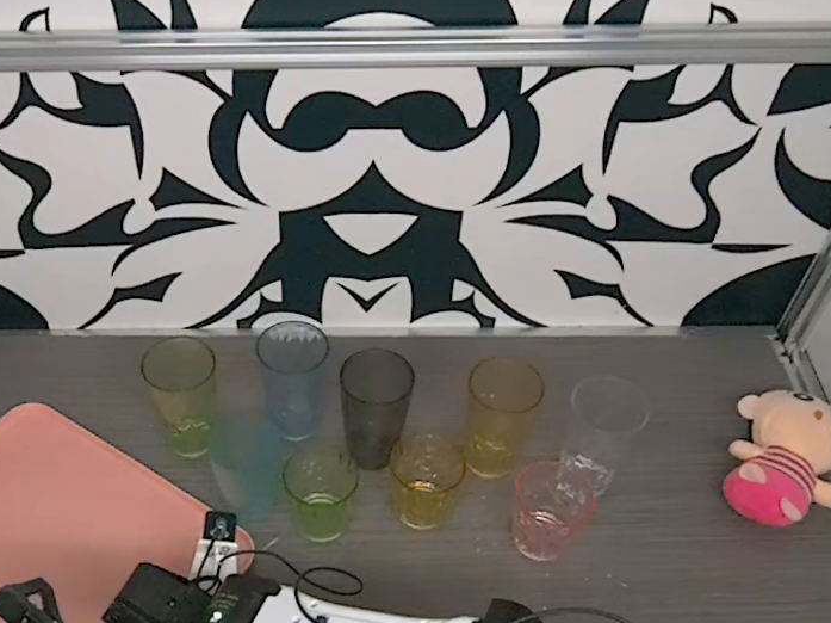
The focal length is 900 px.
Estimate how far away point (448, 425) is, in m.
1.05
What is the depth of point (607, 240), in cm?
119.1
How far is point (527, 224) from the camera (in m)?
1.17
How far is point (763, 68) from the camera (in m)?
1.01
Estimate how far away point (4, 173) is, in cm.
109.6
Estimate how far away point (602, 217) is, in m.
1.16
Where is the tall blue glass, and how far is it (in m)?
(292, 353), 1.066 m
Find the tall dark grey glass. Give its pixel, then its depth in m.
(377, 384), 1.022 m
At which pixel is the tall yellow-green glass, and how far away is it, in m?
(178, 370), 1.015 m
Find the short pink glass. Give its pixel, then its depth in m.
(554, 498), 1.031 m
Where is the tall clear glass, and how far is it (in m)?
(607, 409), 0.983 m
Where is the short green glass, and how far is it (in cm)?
(317, 479), 106.0 cm
